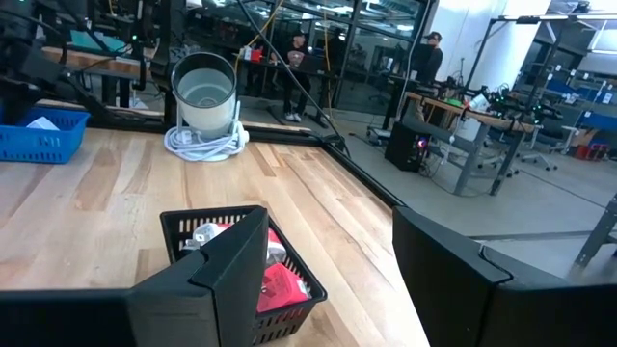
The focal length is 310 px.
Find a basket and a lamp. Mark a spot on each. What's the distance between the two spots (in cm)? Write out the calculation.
Basket: at (280, 322), depth ≈ 25.4 cm
Lamp: at (213, 139), depth ≈ 61.9 cm
Gap in the image plane ≈ 25.0 cm
Depth gap = 61.9 - 25.4 = 36.5 cm
Straight-line distance = √(gap in the image plane² + depth gap²) = √(25.0² + 36.5²) = 44.2 cm
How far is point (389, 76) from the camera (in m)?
3.731
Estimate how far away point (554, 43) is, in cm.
316.2
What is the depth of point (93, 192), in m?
0.426
